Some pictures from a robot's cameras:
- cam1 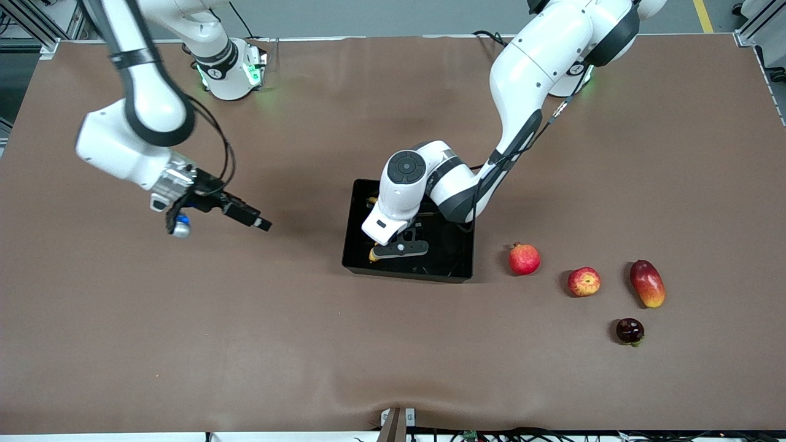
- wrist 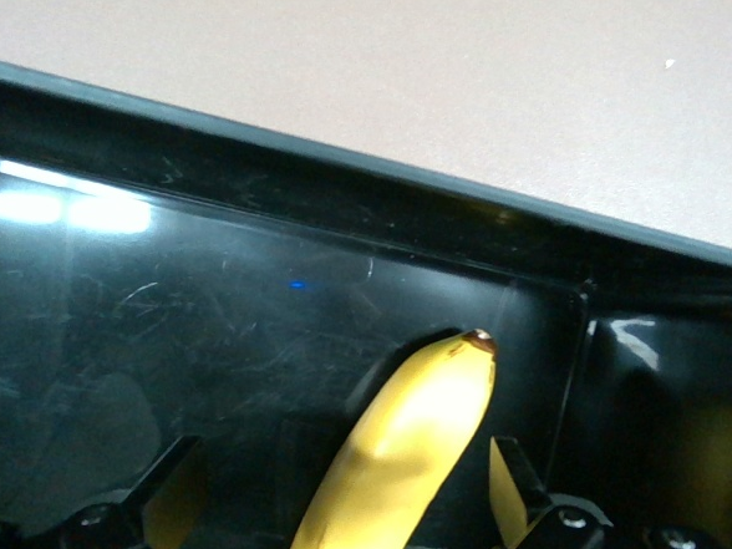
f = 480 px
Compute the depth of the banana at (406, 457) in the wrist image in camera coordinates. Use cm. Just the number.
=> 16.4
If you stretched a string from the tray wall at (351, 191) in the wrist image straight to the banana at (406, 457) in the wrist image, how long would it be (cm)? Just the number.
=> 9.6
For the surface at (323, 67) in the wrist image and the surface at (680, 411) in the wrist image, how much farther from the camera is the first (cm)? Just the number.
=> 4.1
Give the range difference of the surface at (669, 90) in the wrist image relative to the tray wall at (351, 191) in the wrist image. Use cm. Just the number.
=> 8.9
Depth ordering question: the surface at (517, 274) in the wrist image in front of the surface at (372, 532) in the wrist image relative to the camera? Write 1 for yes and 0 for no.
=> 0
